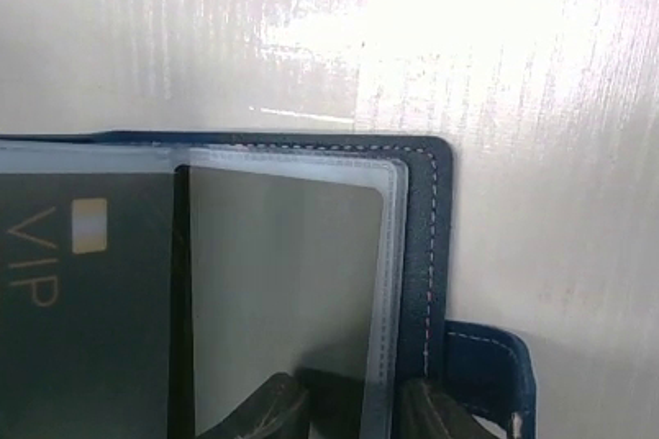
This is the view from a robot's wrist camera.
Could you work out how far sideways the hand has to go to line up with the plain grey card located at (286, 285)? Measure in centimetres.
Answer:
left: 1.5 cm
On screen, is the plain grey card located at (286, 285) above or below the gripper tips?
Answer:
above
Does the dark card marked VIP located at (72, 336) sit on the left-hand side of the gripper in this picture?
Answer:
yes
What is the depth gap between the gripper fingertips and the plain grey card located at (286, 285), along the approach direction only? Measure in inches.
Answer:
approximately 0.9 in
